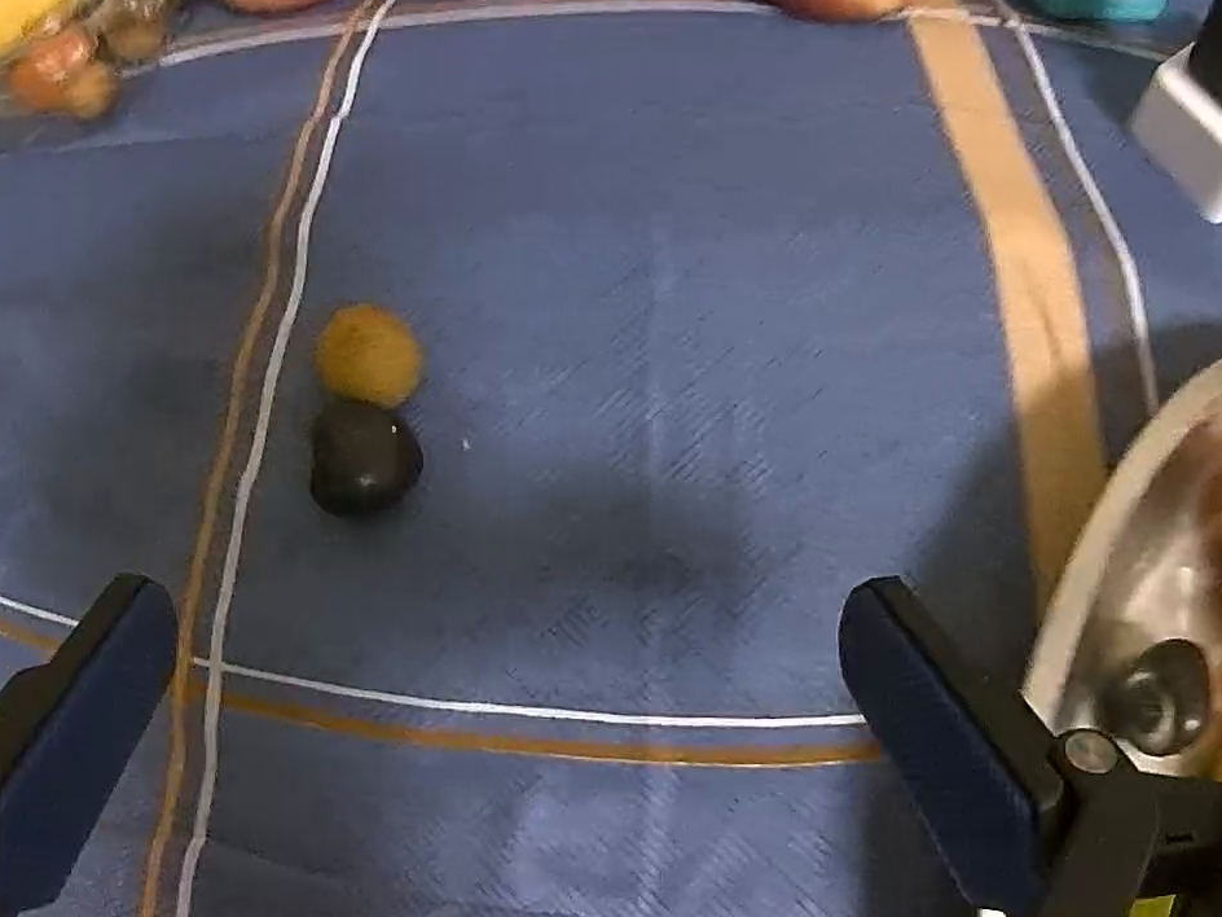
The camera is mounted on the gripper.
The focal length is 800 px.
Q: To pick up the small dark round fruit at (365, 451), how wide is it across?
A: 2.5 cm
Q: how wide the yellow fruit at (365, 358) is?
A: 2.6 cm
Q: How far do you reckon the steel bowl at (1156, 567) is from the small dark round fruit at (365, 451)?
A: 19.2 cm
